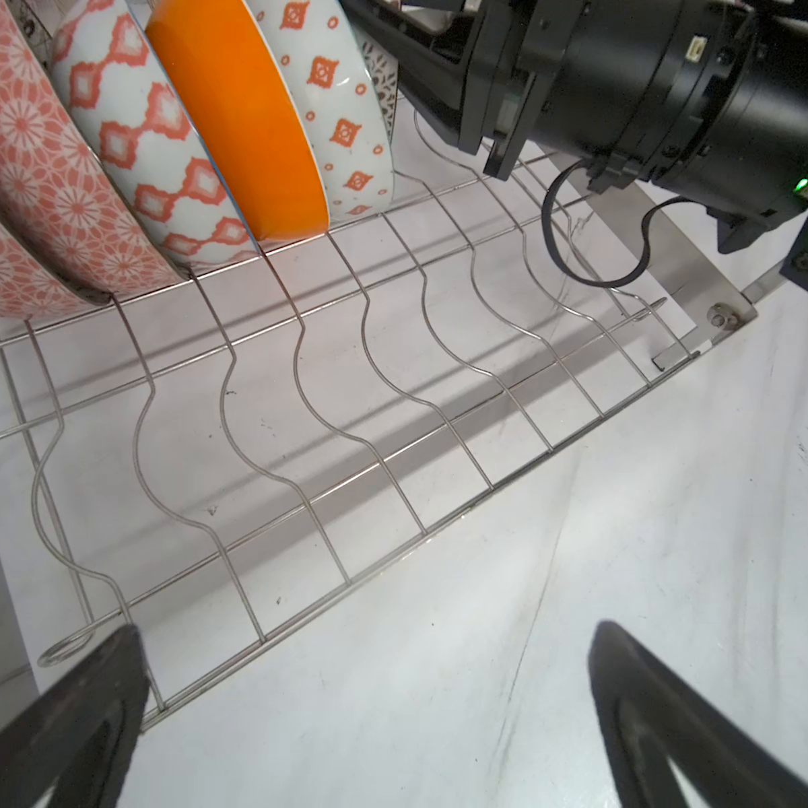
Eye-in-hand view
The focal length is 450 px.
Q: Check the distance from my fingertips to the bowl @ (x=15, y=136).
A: Approximately 177 mm
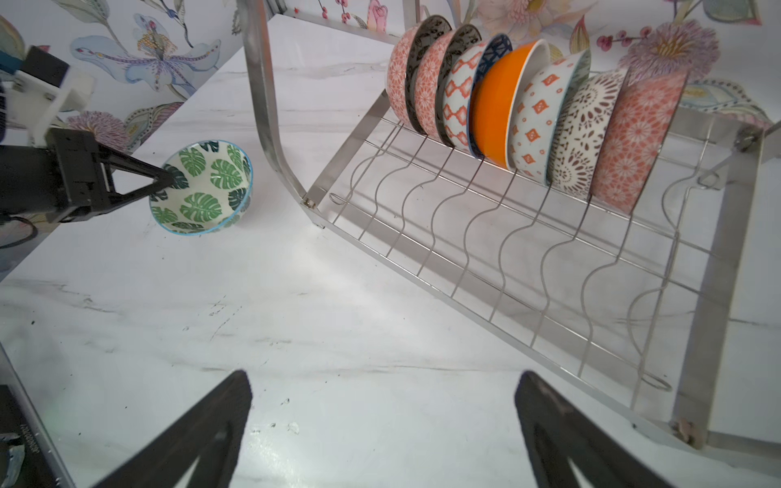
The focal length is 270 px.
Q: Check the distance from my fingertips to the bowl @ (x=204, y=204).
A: Approximately 358 mm
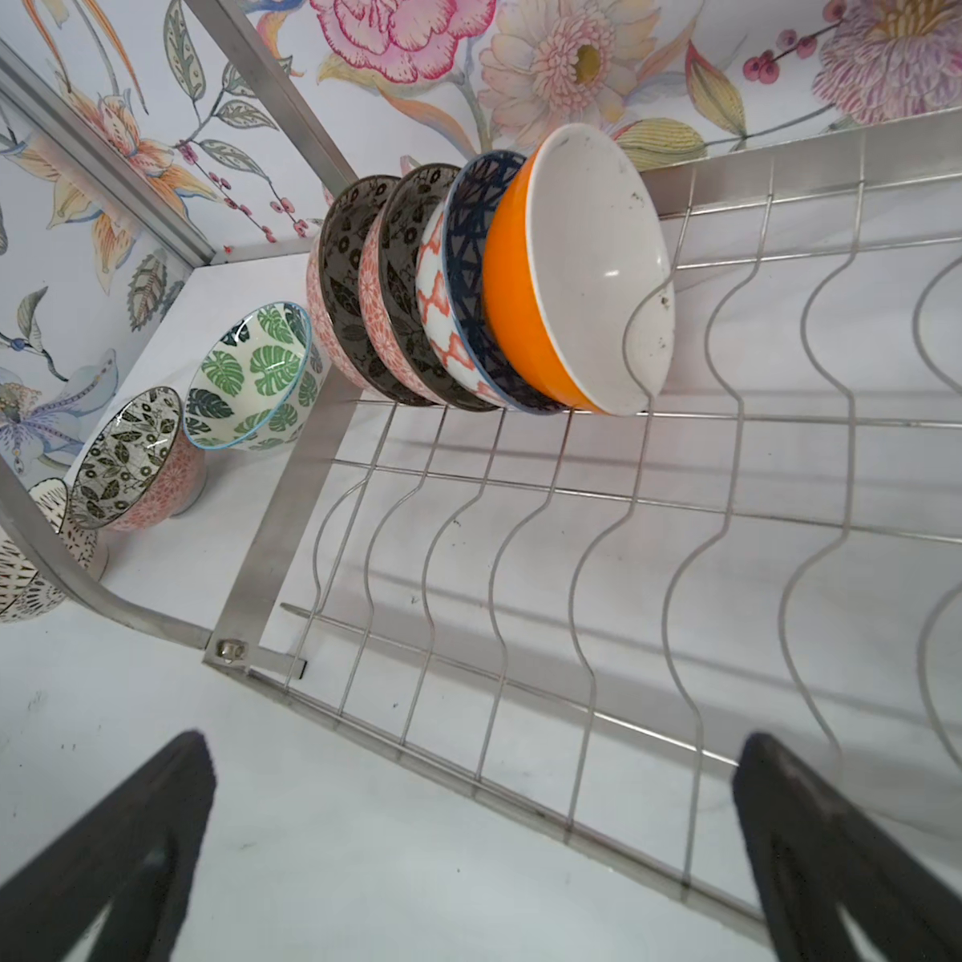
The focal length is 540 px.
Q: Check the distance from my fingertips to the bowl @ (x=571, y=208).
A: Approximately 217 mm
